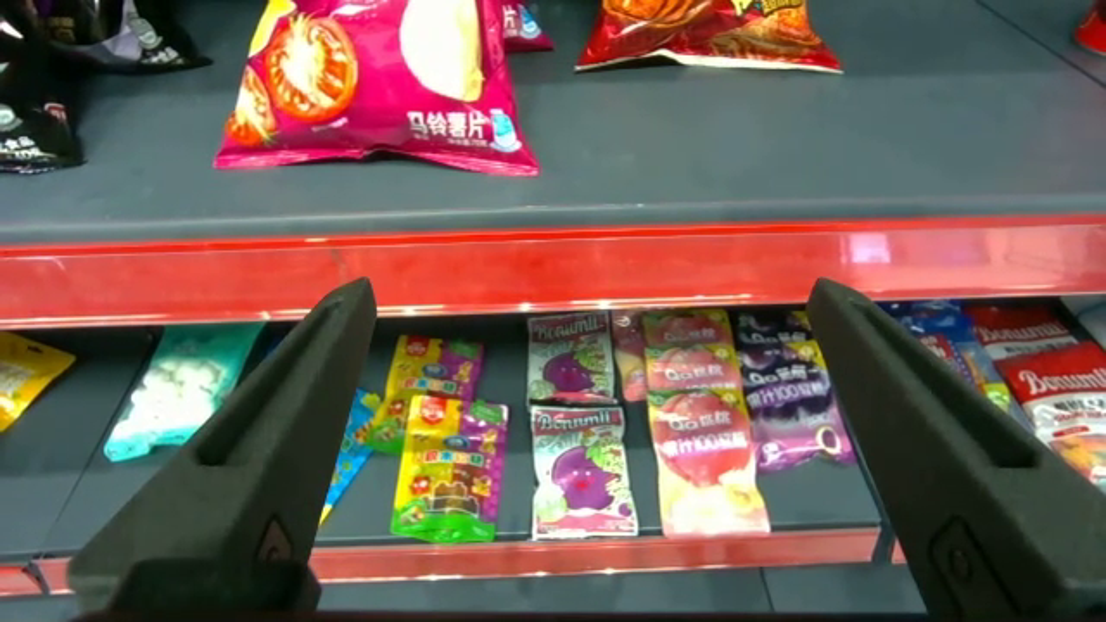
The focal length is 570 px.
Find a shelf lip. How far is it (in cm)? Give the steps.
Position in the image: (508, 270)
Opposite edges: (551, 228), (554, 309)
Size in pixels = √((554 − 551)² + (309 − 228)²) = 81 px
Real size ≈ 3.9 cm
Depth = focal length × real size ÷ size in pixels = 570 × 3.9 ÷ 81 = 27.4 cm
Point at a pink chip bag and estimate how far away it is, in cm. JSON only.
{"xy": [374, 76], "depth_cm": 26.1}
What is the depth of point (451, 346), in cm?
73.9
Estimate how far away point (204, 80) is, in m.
0.379
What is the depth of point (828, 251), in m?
0.268
